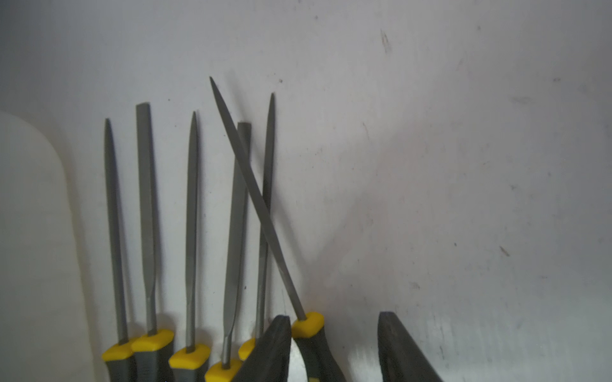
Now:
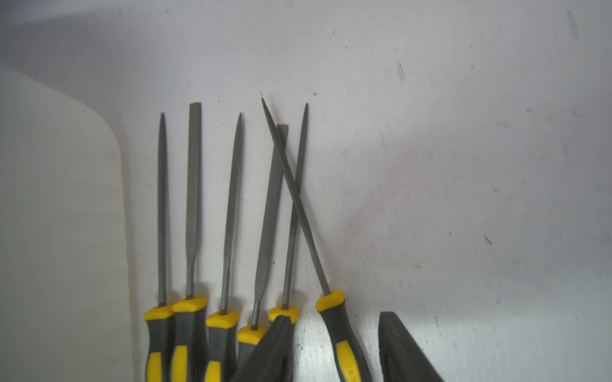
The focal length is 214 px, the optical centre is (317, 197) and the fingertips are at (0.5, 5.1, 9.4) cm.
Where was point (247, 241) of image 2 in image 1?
[213, 263]
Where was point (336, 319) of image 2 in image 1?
[315, 347]
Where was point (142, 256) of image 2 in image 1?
[99, 285]
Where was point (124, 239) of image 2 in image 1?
[77, 269]
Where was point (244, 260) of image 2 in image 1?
[211, 286]
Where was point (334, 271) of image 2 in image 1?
[316, 295]
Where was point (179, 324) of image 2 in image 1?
[141, 365]
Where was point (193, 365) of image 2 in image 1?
out of view
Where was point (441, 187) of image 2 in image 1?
[443, 187]
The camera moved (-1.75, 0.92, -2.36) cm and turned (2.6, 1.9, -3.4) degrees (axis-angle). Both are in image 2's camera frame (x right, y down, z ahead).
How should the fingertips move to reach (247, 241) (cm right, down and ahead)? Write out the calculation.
In image 1: (213, 263)
Lens distortion: small
Corrected for the turn = (213, 263) rotated by (-2.6, -1.9, 3.4) degrees = (198, 268)
Disparity in x = 198 - 247 = -49 px
Pixels from centre = 198 - 317 = -119 px
Depth = (focal length · move right - pixels from centre · move ahead) / disparity = (214 · (-1.75) - (-119) · (-2.36)) / (-49) = (-374.5 - 280.84) / (-49) = -655.34 / (-49) = 13.4 cm
Right of the camera ≈ -4.5 cm
Down from the camera ≈ 2.5 cm
Offset = (right, down, depth) - fingertips = (-4.5, 2.5, 13.4) - (0.5, 5.1, 9.4) = (-5.0, -2.6, 4.0) cm
Would the fingertips close on that exact spot? no
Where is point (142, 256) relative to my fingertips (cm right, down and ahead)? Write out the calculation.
In image 1: (99, 285)
Lens distortion: small
Corrected for the turn = (99, 285) rotated by (-2.6, -1.9, 3.4) degrees = (74, 286)
Disparity in x = 74 - 142 = -68 px
Pixels from centre = 74 - 317 = -243 px
Depth = (focal length · move right - pixels from centre · move ahead) / disparity = (214 · (-1.75) - (-243) · (-2.36)) / (-68) = (-374.5 - 573.48) / (-68) = -947.98 / (-68) = 13.9 cm
Right of the camera ≈ -11.5 cm
Down from the camera ≈ 3.5 cm
Offset = (right, down, depth) - fingertips = (-11.5, 3.5, 13.9) - (0.5, 5.1, 9.4) = (-12.0, -1.6, 4.5) cm
Would the fingertips close on that exact spot? no
